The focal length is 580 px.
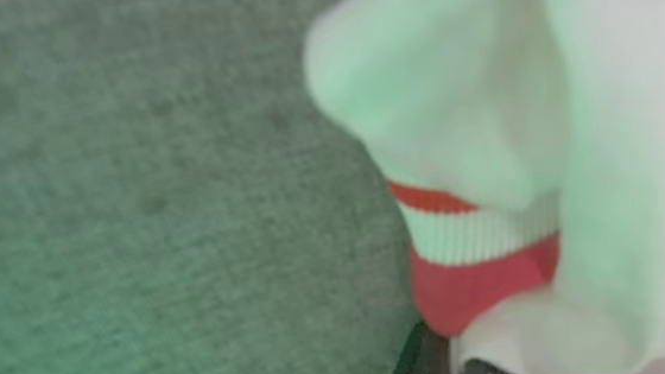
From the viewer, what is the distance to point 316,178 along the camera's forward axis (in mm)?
84

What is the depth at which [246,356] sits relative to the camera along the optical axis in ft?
0.30

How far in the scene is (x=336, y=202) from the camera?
0.280ft

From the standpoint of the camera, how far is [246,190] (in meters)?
0.08

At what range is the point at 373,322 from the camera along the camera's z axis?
9.2 centimetres

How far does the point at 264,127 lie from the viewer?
79mm
